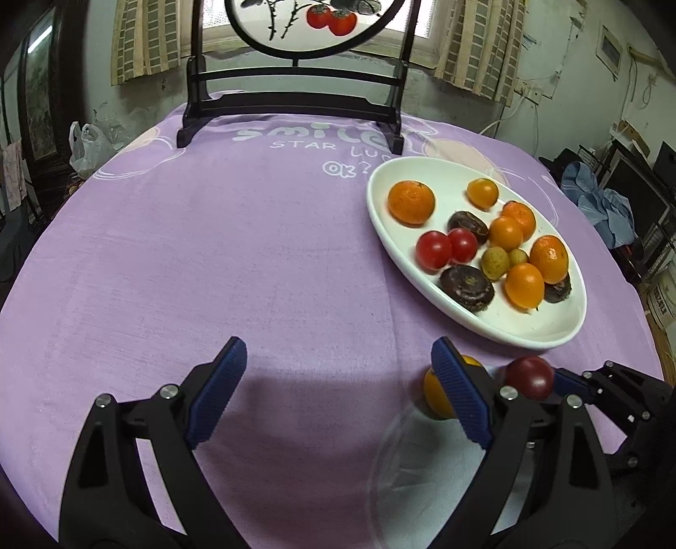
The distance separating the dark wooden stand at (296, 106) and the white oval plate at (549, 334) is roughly 0.448 m.
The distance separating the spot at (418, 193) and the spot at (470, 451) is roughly 0.201 m.
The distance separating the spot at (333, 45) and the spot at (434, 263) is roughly 0.339 m.
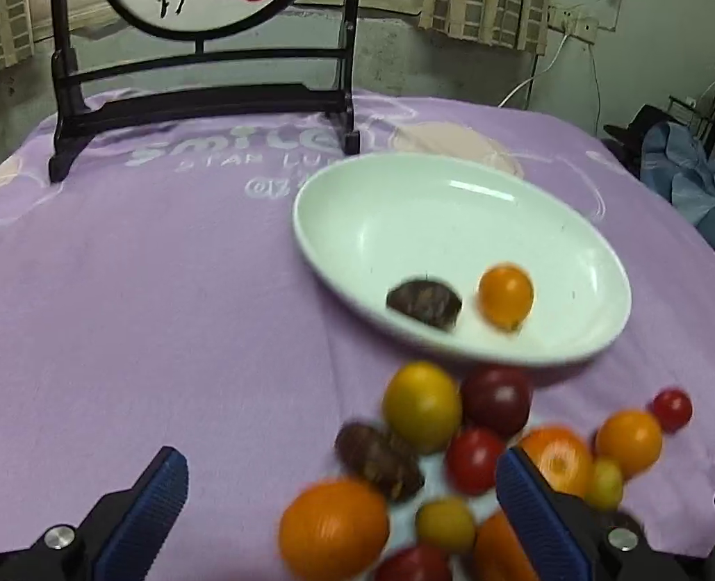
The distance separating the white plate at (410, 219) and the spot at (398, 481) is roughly 0.232 m.
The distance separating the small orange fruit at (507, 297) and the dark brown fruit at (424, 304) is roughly 0.060 m.
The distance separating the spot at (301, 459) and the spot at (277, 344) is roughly 0.071 m.
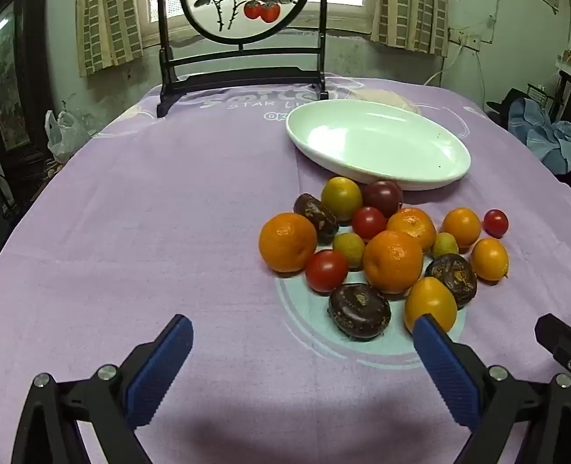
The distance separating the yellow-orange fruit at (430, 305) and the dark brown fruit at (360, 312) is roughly 0.045 m.
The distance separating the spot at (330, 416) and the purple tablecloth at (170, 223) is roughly 0.213 m.
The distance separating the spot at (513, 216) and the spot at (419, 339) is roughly 0.273 m.
